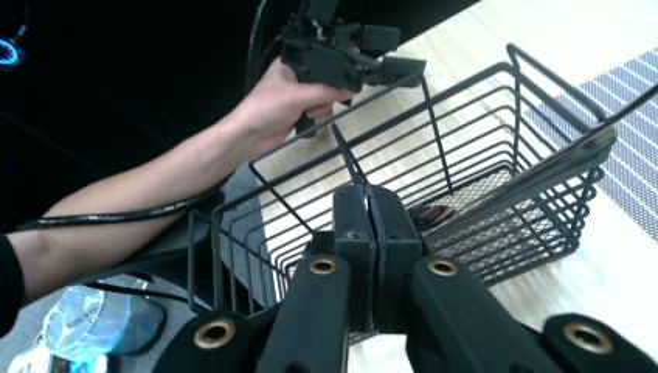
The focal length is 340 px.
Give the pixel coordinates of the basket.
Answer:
(480, 156)

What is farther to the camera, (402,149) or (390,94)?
(390,94)

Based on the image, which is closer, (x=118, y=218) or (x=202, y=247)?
(x=118, y=218)

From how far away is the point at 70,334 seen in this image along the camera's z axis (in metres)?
1.056

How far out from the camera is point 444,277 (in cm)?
6.6

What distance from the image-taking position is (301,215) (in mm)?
360

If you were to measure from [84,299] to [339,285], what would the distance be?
136.6 cm

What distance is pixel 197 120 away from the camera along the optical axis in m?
1.263

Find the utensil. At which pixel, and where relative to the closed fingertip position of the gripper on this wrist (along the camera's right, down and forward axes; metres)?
[543,170], offset (0.089, -0.014, 0.041)

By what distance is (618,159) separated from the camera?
0.851 ft

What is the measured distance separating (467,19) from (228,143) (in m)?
0.333

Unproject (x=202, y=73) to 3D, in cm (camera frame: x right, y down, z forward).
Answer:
(-41.8, -37.2, 111.4)

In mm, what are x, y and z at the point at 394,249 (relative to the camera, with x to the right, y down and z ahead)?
(15, 14, 75)

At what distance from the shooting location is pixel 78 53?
98.0cm

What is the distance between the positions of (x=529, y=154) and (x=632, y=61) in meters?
0.129

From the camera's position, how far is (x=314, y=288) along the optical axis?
64 mm

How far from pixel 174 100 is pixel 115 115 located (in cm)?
20.1

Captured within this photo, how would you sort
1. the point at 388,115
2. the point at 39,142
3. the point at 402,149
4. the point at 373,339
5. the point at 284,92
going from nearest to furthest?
the point at 373,339
the point at 284,92
the point at 402,149
the point at 388,115
the point at 39,142

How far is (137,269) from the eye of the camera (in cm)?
39.3
